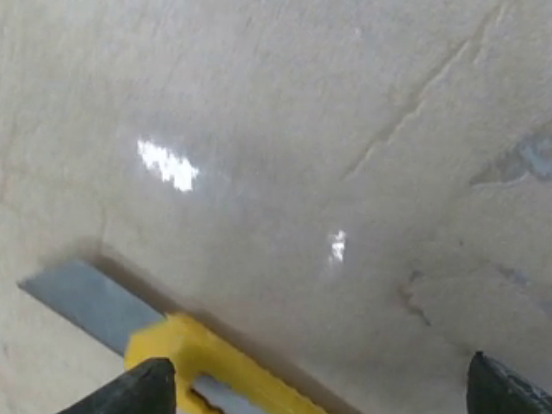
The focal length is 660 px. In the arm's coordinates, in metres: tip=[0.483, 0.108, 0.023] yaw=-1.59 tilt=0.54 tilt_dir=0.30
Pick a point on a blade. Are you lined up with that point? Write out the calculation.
Blade: pixel (74, 289)
Going straight down, the gripper lands at: (326, 352)
Gap right in the image ≈ -0.065 m
Gap up in the image ≈ 0.011 m
Image right, in the arm's axes = (cos(yaw), sin(yaw)) = (cos(-1.59), sin(-1.59)) = (-0.019, -1.000)
Image up, in the arm's axes = (-sin(yaw), cos(yaw)) = (1.000, -0.019)
Move = gap right × image right + gap up × image up = -0.065 × (-0.019, -1.000) + 0.011 × (1.000, -0.019) = (0.012, 0.065) m
Goal = tip + move = (0.483, 0.108) + (0.012, 0.065) = (0.495, 0.173) m
Length of the move = √(0.012² + 0.065²) = 0.066 m
Lined up (within 0.02 m)? 0.066 ≥ 0.02, so no
